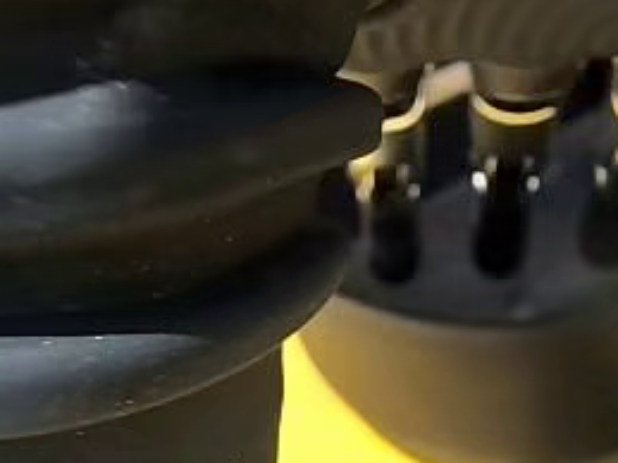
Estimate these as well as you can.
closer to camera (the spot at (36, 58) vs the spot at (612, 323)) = The spot at (36, 58).
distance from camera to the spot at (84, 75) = 0.05 m.
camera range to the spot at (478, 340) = 0.14 m.
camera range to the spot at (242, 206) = 0.06 m.
